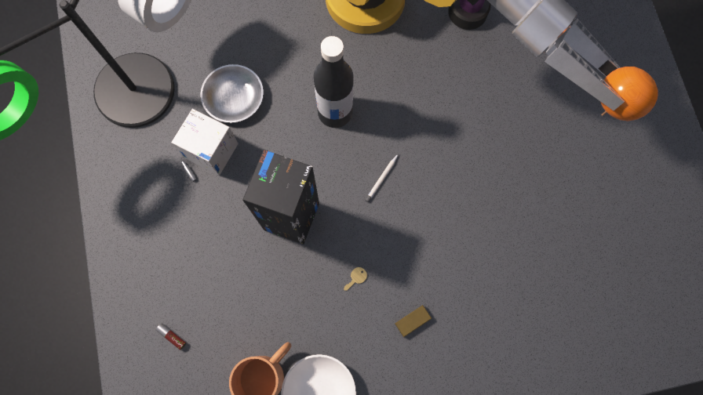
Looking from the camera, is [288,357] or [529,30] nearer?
[529,30]

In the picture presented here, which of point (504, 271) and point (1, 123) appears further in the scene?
point (504, 271)

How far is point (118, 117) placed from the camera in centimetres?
101.1

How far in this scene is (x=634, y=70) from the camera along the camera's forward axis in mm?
728

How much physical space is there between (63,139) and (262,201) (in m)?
1.373

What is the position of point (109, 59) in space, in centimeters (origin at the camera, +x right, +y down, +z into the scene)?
(-36.8, -21.1, 91.2)

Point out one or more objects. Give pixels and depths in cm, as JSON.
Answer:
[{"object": "bowl", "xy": [231, 93], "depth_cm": 103.3}, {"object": "block", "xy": [413, 320], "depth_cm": 93.4}, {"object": "bottle", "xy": [333, 85], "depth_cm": 87.3}, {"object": "box", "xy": [205, 142], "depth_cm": 93.1}]

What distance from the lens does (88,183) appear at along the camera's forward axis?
997 mm

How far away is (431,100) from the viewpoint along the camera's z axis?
1038 mm

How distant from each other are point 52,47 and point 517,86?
5.212 ft

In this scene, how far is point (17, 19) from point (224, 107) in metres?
1.375

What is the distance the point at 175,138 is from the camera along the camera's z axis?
3.058 feet

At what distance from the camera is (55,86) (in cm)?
192.6

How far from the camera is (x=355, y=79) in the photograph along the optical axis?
104.6 centimetres

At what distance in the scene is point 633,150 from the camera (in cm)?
101.9

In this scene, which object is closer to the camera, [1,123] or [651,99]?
[651,99]

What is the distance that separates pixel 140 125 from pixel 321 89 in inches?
13.33

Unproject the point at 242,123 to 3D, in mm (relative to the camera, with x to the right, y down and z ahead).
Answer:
(-187, -127, 1025)
